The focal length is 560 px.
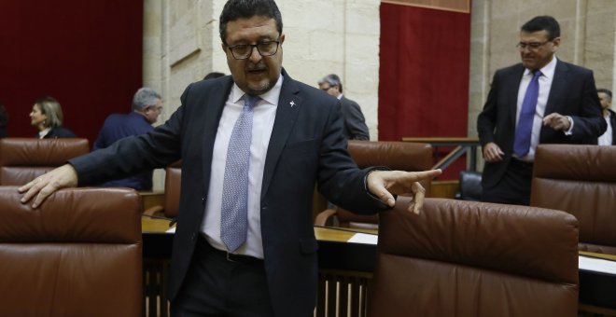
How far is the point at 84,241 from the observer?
5.03 ft

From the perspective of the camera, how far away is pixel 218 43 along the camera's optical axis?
163 inches

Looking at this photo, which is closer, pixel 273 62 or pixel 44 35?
pixel 273 62

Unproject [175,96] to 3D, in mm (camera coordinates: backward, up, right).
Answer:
(-5340, 594, -1274)

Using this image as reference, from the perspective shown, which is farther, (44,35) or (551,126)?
(44,35)

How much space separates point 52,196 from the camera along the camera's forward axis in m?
1.50

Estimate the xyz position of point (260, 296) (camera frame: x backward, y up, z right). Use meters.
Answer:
(-1.47, -0.36, -0.12)

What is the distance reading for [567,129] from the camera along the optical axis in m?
2.54

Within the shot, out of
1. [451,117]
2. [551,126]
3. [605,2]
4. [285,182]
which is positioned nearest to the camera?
[285,182]

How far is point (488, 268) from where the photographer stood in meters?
1.34

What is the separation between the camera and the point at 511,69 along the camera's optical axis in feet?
9.51

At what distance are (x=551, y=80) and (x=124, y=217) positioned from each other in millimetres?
2186

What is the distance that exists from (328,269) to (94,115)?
217 inches

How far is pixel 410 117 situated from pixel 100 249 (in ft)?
18.4

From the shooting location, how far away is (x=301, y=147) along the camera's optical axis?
1.48m

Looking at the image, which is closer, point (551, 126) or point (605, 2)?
point (551, 126)

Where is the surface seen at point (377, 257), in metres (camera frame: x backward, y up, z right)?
(-1.49, -0.26, 0.19)

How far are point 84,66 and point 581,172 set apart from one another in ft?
19.2

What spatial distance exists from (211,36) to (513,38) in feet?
14.5

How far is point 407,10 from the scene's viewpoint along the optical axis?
656cm

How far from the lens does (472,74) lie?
289 inches

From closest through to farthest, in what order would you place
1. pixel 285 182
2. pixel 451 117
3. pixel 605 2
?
pixel 285 182
pixel 605 2
pixel 451 117

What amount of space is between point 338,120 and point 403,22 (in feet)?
17.4
